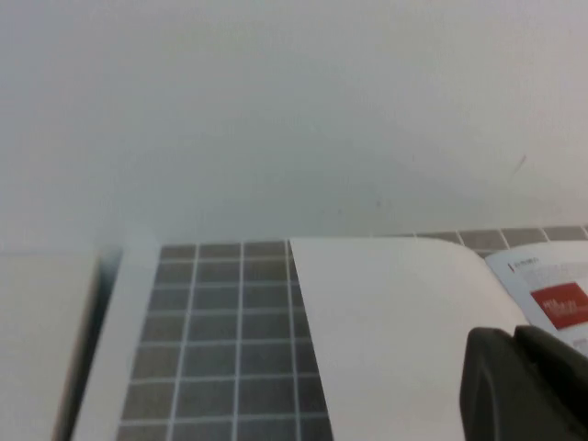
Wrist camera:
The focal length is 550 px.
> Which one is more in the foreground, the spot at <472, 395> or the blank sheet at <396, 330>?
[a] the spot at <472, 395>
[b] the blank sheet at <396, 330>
[a]
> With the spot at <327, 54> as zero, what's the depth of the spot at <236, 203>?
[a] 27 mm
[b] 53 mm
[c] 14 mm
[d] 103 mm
[d]
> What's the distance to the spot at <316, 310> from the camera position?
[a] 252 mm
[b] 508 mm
[b]
